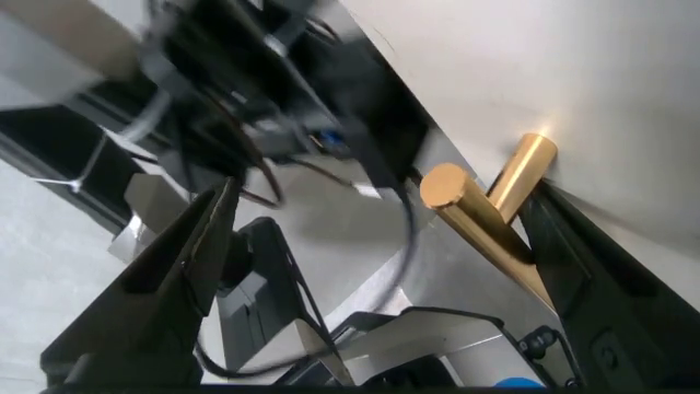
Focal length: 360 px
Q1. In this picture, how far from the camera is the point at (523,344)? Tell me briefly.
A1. Depth: 48.3 centimeters.

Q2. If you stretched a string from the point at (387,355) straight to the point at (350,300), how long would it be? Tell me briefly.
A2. About 38.7 centimeters.

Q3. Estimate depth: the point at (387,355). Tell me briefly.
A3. The point at (387,355) sits about 58.0 centimeters away.

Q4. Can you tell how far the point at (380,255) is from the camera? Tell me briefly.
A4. It's 91.7 centimeters away.

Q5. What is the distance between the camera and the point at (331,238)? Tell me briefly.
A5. That's 80.9 centimeters.

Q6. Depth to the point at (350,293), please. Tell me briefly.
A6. I'd say 95.7 centimeters.

